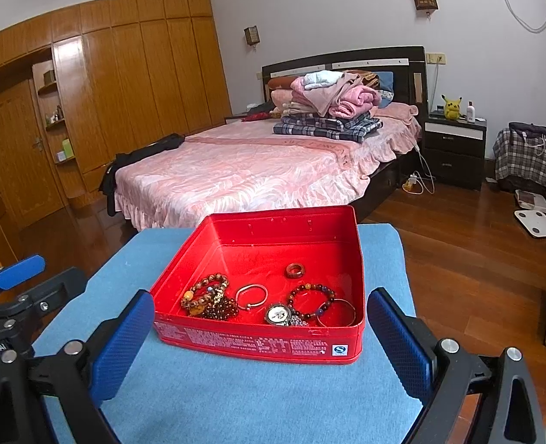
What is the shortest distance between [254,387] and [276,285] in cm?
15.8

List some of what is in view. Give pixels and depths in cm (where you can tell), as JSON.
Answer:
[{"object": "brown ring", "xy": [295, 269]}, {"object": "blue cloth", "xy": [252, 409], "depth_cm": 21.2}]

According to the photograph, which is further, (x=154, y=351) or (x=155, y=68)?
(x=155, y=68)

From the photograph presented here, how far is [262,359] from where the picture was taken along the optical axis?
10.23 inches

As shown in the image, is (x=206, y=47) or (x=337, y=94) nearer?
(x=337, y=94)

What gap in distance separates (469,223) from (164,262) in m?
1.525

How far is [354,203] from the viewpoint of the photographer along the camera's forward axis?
129.5 centimetres

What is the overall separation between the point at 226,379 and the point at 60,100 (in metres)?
3.263

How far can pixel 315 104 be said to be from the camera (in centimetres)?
127.6

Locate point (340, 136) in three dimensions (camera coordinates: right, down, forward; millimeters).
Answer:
(350, -435, 1291)

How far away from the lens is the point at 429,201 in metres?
1.485

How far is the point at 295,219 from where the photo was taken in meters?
0.425

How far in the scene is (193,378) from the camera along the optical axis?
9.86 inches

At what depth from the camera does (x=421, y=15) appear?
1.398m

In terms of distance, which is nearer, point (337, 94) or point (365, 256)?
point (365, 256)

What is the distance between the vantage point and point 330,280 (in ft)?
1.181

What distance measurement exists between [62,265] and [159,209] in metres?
1.403

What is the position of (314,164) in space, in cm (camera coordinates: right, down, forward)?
(17.2, -23.2, 105.8)
